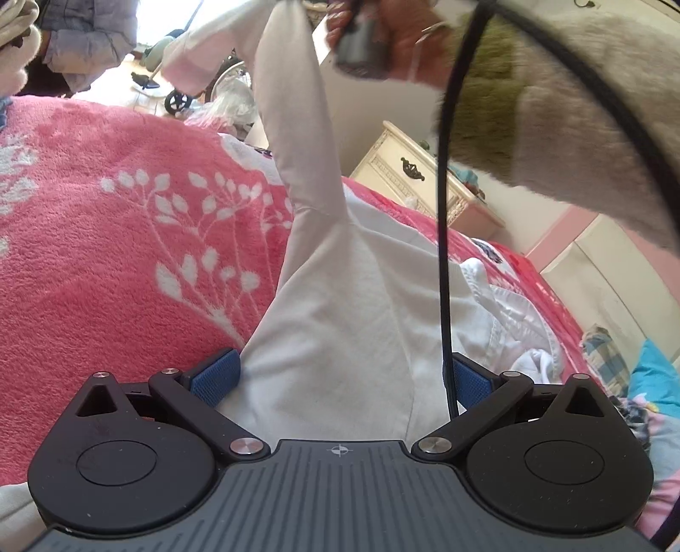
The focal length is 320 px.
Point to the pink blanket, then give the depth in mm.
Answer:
(106,238), 134 mm

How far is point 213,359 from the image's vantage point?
0.375 ft

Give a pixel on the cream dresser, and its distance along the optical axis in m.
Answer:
(408, 178), 1.151 m

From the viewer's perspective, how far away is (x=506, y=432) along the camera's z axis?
2.40 inches

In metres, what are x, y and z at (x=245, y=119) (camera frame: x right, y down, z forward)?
(-0.448, -0.744, 1.305)

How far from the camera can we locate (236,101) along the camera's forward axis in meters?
1.24

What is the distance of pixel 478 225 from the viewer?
1.12 m

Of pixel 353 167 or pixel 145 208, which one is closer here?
pixel 145 208

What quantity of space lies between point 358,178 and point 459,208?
19.90 inches

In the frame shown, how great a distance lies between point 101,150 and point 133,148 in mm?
31

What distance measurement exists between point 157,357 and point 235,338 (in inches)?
1.66

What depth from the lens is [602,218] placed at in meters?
0.89

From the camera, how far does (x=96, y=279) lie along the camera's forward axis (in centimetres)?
11.6

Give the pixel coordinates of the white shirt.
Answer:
(340, 306)

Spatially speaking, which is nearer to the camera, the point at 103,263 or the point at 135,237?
the point at 103,263

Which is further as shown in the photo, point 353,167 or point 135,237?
point 353,167

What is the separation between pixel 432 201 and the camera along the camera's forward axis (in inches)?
42.27

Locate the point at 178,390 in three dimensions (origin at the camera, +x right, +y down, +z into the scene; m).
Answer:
(-0.047, 0.032, 0.080)

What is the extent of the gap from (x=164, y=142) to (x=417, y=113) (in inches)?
58.99

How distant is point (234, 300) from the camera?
16.5 cm
